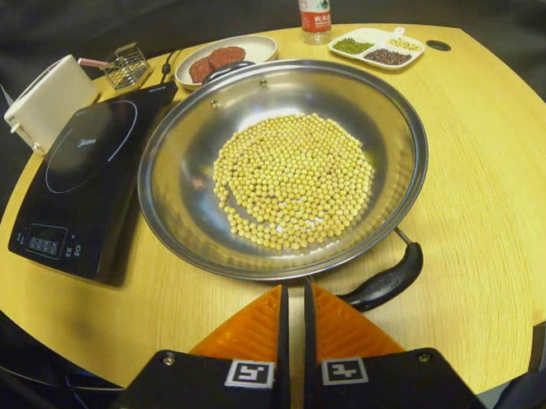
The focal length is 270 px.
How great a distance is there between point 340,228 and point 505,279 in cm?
18.0

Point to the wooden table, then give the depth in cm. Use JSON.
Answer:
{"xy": [504, 192], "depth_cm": 21.1}

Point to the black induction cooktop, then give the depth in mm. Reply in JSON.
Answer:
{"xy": [87, 175], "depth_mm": 277}

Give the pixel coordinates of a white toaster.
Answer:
[50, 101]

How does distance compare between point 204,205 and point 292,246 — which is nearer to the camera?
point 292,246

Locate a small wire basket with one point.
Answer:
(126, 66)

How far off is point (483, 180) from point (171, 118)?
13.98 inches

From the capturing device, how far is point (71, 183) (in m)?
0.276

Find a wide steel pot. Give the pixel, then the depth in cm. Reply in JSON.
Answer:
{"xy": [185, 166], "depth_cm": 26.3}

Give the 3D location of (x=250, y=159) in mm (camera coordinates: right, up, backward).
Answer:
(-24, 54, -279)

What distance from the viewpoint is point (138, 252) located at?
27.0cm

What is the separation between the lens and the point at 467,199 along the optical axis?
22.2cm

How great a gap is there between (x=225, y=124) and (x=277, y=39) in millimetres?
387

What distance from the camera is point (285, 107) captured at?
292 millimetres

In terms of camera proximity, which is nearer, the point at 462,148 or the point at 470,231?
the point at 470,231

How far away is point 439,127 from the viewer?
0.279 m

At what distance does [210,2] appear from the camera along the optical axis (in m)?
0.448

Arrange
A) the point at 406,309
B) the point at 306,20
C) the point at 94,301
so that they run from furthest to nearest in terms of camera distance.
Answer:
1. the point at 306,20
2. the point at 94,301
3. the point at 406,309

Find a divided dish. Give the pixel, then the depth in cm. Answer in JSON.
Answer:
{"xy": [378, 47], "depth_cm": 38.2}

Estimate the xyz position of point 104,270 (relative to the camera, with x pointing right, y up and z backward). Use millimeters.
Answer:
(-165, -77, -215)

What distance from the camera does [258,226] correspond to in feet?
0.792

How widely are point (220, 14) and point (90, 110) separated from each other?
0.410 metres

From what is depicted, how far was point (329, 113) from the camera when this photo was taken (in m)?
0.275
